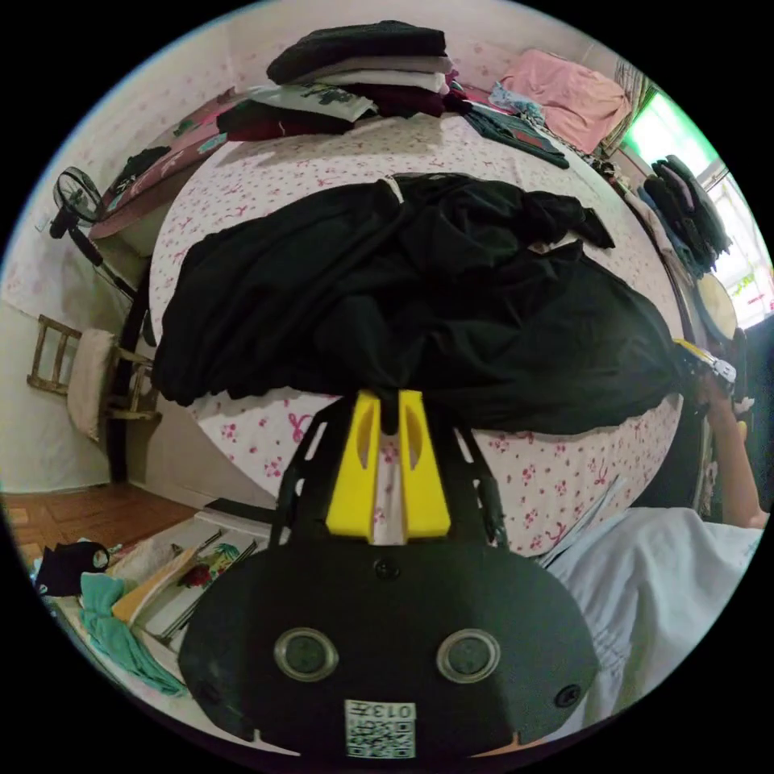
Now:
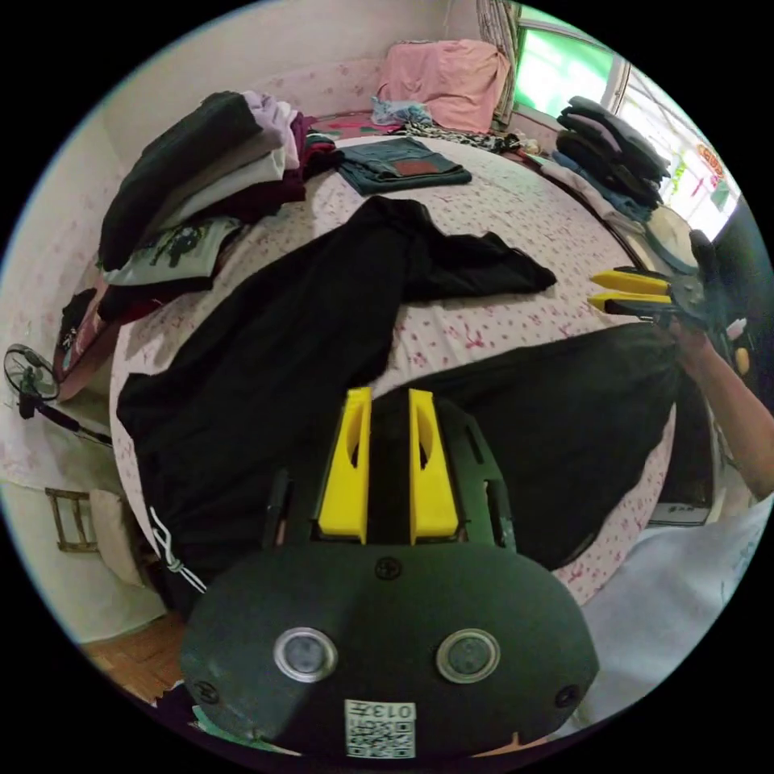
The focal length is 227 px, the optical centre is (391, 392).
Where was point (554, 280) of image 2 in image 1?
[613, 246]
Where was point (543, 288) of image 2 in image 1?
[605, 247]
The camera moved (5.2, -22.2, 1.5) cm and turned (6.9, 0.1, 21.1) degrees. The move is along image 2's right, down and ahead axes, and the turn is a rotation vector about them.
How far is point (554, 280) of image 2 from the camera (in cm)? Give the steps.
Same point in image 1: (613, 246)
Lens distortion: too large to triangulate
Depth ~ 29.3 cm
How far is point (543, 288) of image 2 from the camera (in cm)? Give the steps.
Same point in image 1: (605, 247)
Lens distortion: too large to triangulate
Depth ~ 30.2 cm
